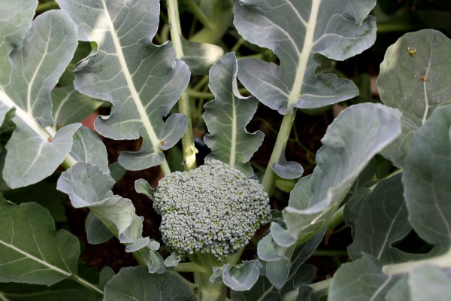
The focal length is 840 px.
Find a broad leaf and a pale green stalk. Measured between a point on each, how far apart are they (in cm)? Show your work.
Broad leaf: pixel (336, 168), depth ≈ 73.2 cm
Pale green stalk: pixel (278, 150), depth ≈ 89.2 cm
Gap across the image ≈ 4.4 cm
Depth gap = 89.2 - 73.2 = 16.0 cm
Straight-line distance = sqrt(gap across the image^2 + depth gap^2) = sqrt(4.4^2 + 16.0^2) = 16.6 cm
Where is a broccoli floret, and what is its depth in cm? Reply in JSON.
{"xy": [210, 209], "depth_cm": 83.5}
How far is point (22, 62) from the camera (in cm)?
82.0
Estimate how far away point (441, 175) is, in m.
0.698
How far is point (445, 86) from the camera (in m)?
0.844
